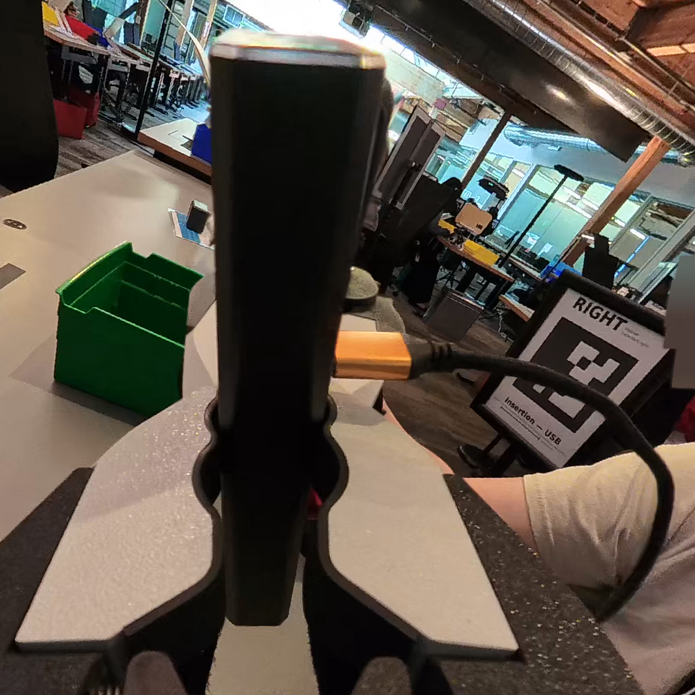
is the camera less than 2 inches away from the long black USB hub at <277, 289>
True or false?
False
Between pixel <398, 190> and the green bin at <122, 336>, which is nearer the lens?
Pretty sure it's the green bin at <122, 336>.
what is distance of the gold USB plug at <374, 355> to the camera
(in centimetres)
Somewhere near 11 centimetres.
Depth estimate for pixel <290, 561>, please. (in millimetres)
Somewhere near 119 millimetres.
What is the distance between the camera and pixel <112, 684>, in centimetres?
Close to 5 centimetres.
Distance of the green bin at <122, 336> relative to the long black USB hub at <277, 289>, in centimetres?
I'd say 38 centimetres.
